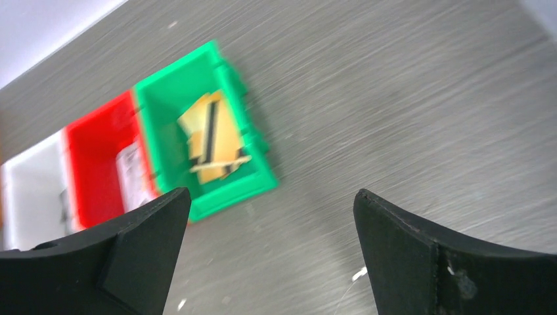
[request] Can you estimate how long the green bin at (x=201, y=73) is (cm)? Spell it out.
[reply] Eighteen centimetres
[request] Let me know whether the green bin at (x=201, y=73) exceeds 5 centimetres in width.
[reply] Yes
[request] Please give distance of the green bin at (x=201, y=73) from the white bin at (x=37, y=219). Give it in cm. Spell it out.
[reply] Thirty-three centimetres
